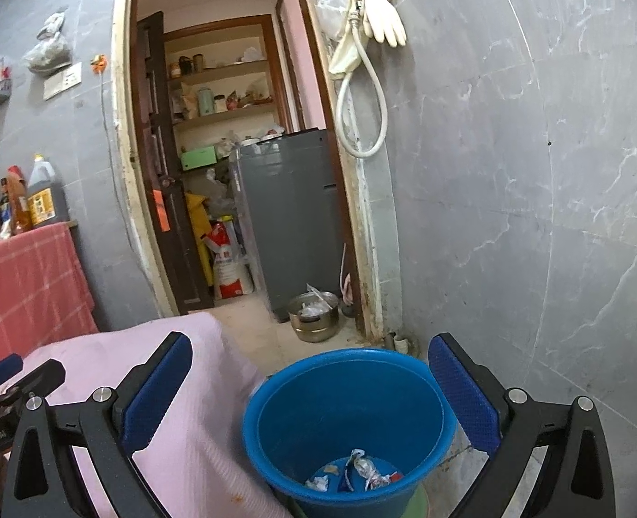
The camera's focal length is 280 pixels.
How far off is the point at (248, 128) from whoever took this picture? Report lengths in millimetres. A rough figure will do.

1972

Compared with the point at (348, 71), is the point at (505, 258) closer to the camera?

Yes

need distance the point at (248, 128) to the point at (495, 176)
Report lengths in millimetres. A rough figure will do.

1922

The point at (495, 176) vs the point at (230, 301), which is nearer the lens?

point at (495, 176)

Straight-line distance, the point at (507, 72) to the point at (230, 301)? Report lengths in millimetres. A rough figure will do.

1775

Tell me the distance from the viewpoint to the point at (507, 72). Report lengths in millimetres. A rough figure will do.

359

